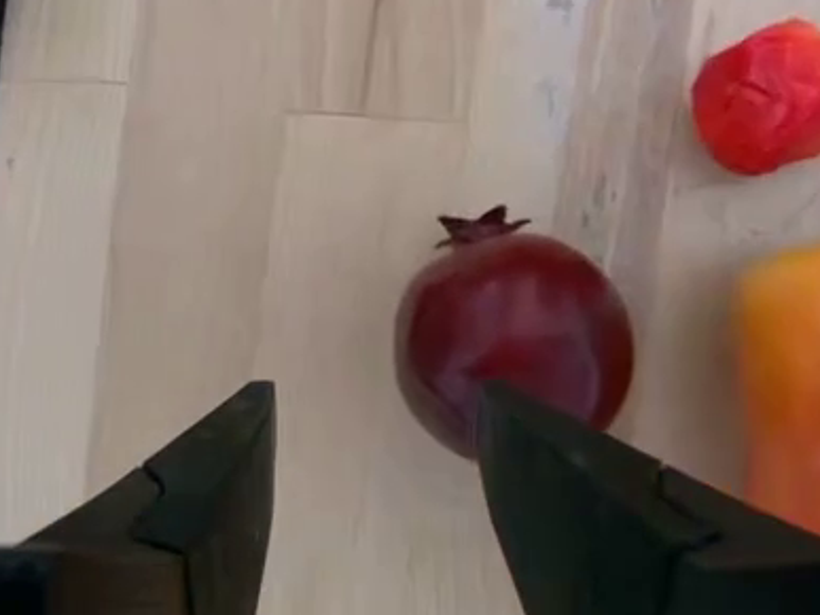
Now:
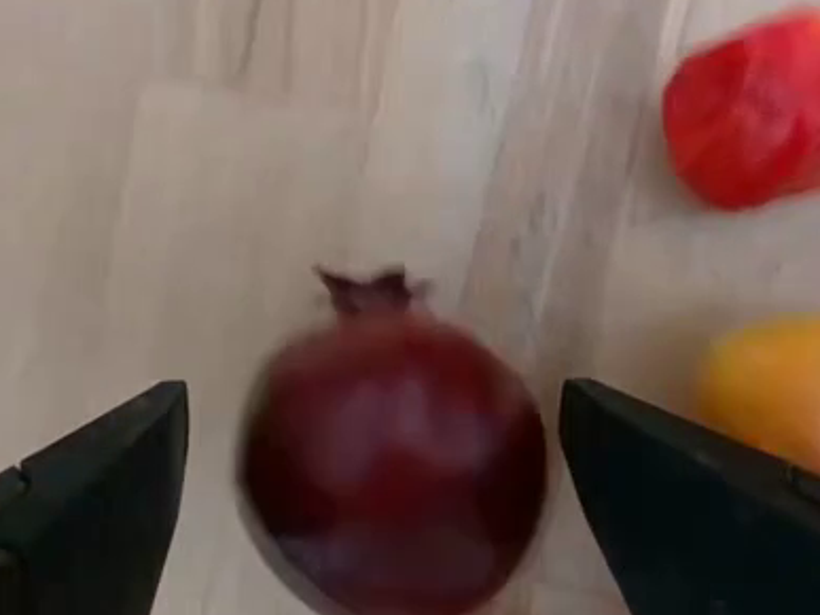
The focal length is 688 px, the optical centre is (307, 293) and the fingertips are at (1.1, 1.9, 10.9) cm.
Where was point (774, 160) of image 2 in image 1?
[777, 133]
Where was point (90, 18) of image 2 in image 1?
[241, 72]
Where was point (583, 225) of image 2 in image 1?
[638, 199]
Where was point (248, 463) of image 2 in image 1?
[409, 351]
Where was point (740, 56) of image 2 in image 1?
[744, 60]
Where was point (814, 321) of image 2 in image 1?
out of view
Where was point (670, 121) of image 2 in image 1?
[698, 113]
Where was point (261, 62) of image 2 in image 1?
[376, 96]
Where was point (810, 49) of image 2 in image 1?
[796, 51]
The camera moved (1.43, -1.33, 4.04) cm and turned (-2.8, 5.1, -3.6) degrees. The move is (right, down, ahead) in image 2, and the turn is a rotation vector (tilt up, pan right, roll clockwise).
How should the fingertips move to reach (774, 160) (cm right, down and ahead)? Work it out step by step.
In image 1: (777, 133)
Lens distortion: small
Corrected for the turn = (777, 133) rotated by (2.8, -5.1, 3.6) degrees = (706, 134)
Shift in x = 706 − 774 = -68 px
Pixels from centre = 706 − 307 = 399 px
Depth = (focal length × move right − pixels from centre × move ahead) ÷ shift = (688 × 1.43 − 399 × 4.04) ÷ (-68) = (983.84 − 1611.96) ÷ (-68) = -628.12 ÷ (-68) = 9.2 cm
Right of the camera = (x − centre x) × depth ÷ focal length = (774 − 307) × 9.2 ÷ 688 = 6.2 cm
Down from the camera = (y − centre y) × depth ÷ focal length = (160 − 293) × 9.2 ÷ 688 = -1.8 cm
From the fingertips = (right, down, depth) − fingertips = (6.2, -1.8, 9.2) − (1.1, 1.9, 10.9) = (5.1, -3.7, -1.7) cm
Would closing now pinch that exact spot? no
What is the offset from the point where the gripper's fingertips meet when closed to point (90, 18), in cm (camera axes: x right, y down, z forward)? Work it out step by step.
In image 1: (241, 72)
Lens distortion: small
Corrected for the turn = (241, 72) rotated by (2.8, -5.1, 3.6) degrees = (192, 26)
Shift in x = 192 − 90 = 102 px
Pixels from centre = 192 − 307 = -115 px
Depth = (focal length × move right − pixels from centre × move ahead) ÷ shift = (688 × 1.43 − (-115) × 4.04) ÷ 102 = (983.84 − (-464.6)) ÷ 102 = 1448.44 ÷ 102 = 14.2 cm
Right of the camera = (x − centre x) × depth ÷ focal length = (90 − 307) × 14.2 ÷ 688 = -4.5 cm
Down from the camera = (y − centre y) × depth ÷ focal length = (18 − 293) × 14.2 ÷ 688 = -5.7 cm
From the fingertips = (right, down, depth) − fingertips = (-4.5, -5.7, 14.2) − (1.1, 1.9, 10.9) = (-5.6, -7.6, 3.3) cm
Would closing now pinch that exact spot? no
